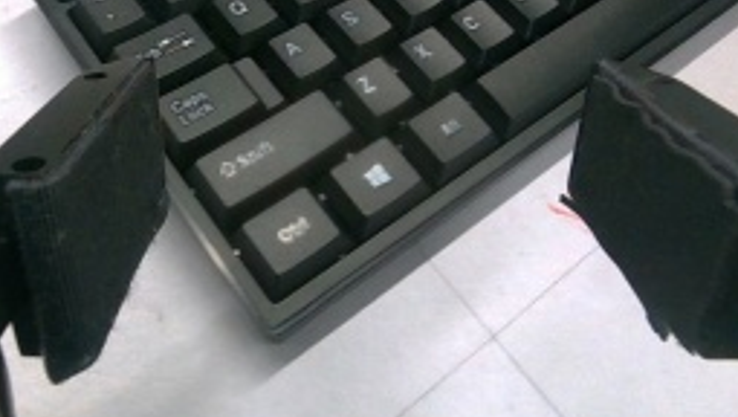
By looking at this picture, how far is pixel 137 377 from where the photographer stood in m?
0.14

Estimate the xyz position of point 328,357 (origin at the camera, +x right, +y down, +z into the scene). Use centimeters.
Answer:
(-0.9, 3.3, 14.4)

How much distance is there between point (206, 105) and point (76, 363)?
0.08 m

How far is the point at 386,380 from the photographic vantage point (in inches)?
5.66

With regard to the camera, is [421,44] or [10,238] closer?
[10,238]

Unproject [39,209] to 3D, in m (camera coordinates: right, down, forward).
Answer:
(-0.038, 0.000, 0.070)

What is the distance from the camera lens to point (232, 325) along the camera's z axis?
14.3cm

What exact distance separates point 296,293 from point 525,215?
0.222 ft

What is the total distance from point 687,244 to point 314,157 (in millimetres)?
83

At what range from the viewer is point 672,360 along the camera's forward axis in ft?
0.52

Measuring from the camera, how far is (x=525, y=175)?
17.4 cm

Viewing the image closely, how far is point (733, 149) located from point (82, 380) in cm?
12.7

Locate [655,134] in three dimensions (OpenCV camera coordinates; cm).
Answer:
(3.9, -1.0, 8.9)

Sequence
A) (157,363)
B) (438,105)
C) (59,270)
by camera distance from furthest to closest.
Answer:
(438,105) → (157,363) → (59,270)

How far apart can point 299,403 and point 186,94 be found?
75 millimetres

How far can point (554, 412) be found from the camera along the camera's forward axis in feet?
0.48

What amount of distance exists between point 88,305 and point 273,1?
112mm

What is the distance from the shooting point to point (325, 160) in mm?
148

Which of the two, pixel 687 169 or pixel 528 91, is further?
pixel 528 91

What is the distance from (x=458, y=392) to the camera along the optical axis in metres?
0.14

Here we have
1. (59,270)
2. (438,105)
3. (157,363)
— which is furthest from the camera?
(438,105)

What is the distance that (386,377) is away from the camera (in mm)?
144

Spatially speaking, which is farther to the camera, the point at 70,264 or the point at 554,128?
the point at 554,128
